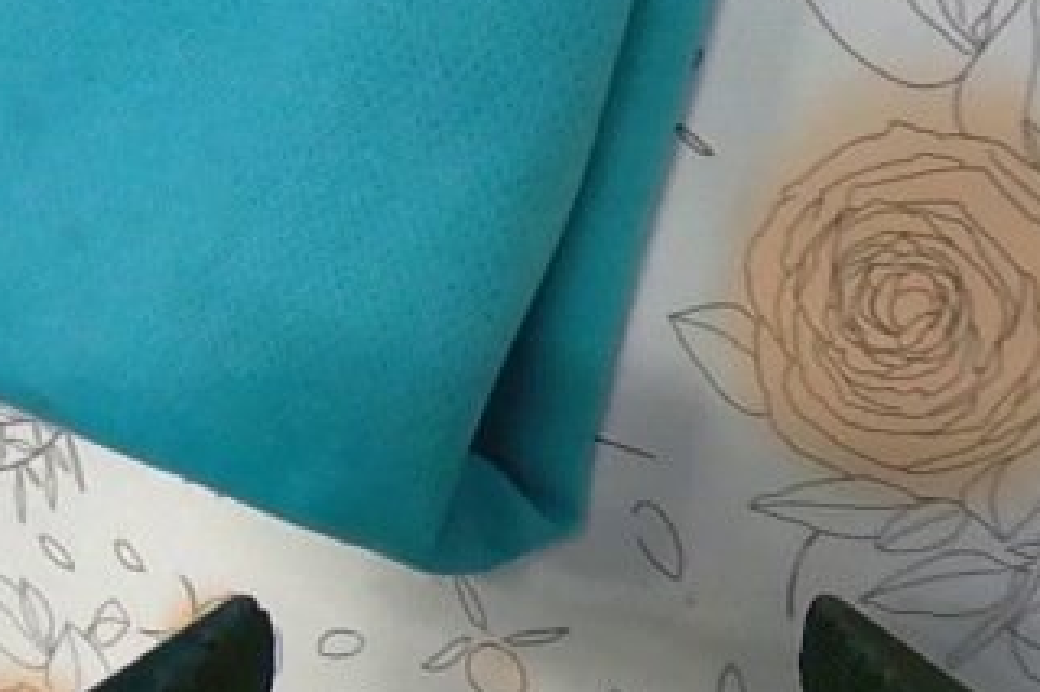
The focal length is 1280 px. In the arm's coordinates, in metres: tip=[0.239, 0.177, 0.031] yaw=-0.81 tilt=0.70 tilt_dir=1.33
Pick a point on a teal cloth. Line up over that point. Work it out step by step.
Teal cloth: pixel (177, 47)
Spot straight below the gripper: (600, 564)
Error right in the image ~ -0.042 m
Error up in the image ~ 0.065 m
Image right, in the arm's axes = (cos(yaw), sin(yaw)) = (cos(-0.81), sin(-0.81)) = (0.689, -0.724)
Image up, in the arm's axes = (-sin(yaw), cos(yaw)) = (0.724, 0.689)
Move = error right * image right + error up * image up = -0.042 * (0.689, -0.724) + 0.065 * (0.724, 0.689) = (0.018, 0.075) m
Goal = tip + move = (0.239, 0.177) + (0.018, 0.075) = (0.257, 0.252) m
Distance to move = sqrt(0.018**2 + 0.075**2) = 0.077 m
Lined up before the move (within 0.02 m)? 0.077 >= 0.02, so no
